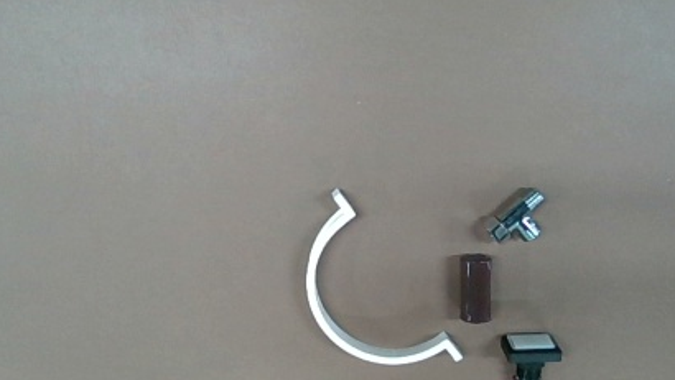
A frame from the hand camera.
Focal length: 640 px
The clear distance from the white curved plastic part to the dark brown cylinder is 21 millimetres.
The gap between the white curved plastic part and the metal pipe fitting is 93 millimetres.
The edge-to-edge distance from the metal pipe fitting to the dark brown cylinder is 15 millimetres.
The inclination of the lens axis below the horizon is 82°.
